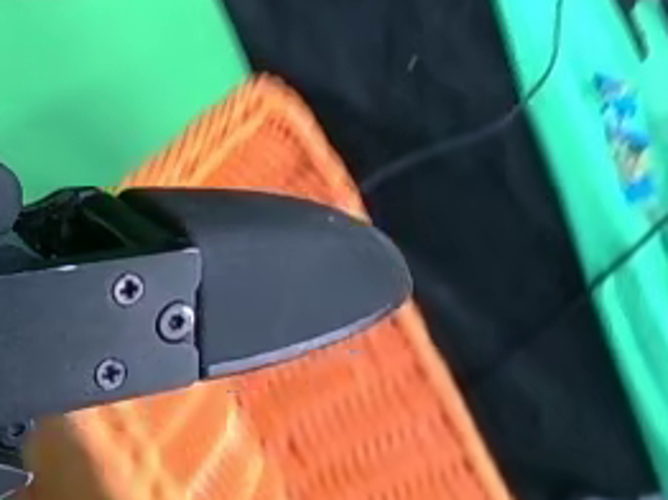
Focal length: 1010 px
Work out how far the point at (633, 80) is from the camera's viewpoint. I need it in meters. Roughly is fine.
Approx. 1.00 m
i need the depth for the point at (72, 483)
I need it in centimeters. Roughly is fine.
Approx. 28 cm
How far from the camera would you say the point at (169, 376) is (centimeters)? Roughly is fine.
Approx. 11 cm
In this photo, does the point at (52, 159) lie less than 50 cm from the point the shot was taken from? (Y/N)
Y
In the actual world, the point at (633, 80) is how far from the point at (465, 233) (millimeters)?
Approx. 269 mm
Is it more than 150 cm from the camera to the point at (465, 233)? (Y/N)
N
